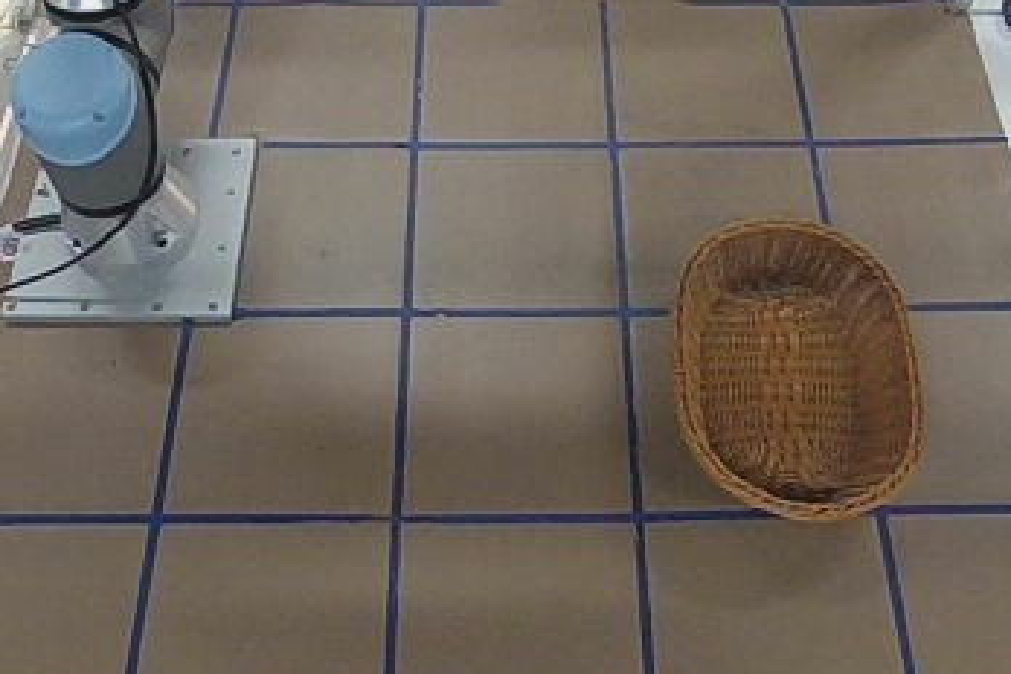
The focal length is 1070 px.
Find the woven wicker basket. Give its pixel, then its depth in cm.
(797, 341), 114.1 cm
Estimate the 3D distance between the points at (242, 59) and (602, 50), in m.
0.466
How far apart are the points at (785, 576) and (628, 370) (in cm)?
26.9
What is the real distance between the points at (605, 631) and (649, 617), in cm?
4.4
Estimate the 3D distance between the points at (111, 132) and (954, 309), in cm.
90.5
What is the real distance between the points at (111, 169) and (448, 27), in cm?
52.2
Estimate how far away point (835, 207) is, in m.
1.253
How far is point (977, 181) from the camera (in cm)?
126.5
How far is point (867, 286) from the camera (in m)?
1.130
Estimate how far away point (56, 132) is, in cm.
102.0
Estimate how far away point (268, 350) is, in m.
1.160
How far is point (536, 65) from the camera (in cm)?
136.6
